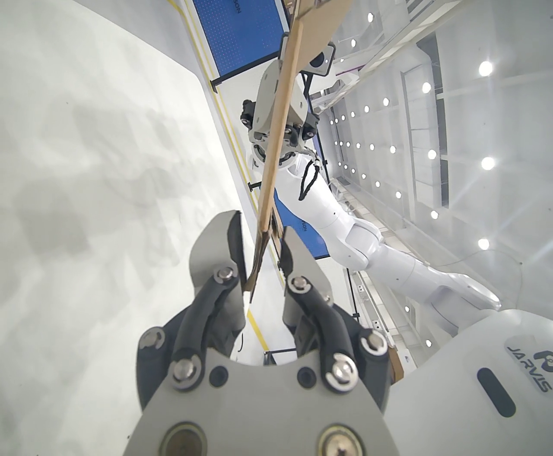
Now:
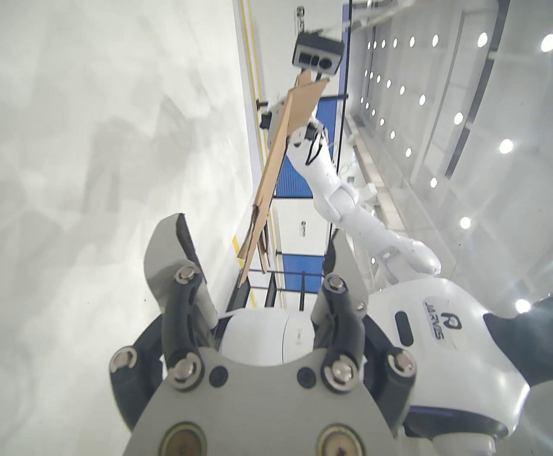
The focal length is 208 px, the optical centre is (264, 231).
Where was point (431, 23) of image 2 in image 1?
[378, 91]
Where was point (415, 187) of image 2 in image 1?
[418, 223]
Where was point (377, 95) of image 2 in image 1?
[352, 156]
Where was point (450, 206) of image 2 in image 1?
[462, 232]
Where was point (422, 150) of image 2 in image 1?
[411, 190]
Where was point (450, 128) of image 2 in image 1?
[428, 164]
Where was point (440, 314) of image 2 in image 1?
[532, 357]
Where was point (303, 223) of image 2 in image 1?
hidden
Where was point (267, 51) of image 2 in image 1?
[248, 145]
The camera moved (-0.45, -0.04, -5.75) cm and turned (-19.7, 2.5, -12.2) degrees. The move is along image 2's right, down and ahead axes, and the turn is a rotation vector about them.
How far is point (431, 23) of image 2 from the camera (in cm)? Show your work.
In image 1: (378, 91)
Lens distortion: too large to triangulate
Depth: about 376.0 cm
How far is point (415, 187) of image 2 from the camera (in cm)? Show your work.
In image 1: (418, 223)
Lens distortion: too large to triangulate
Depth: about 496.3 cm
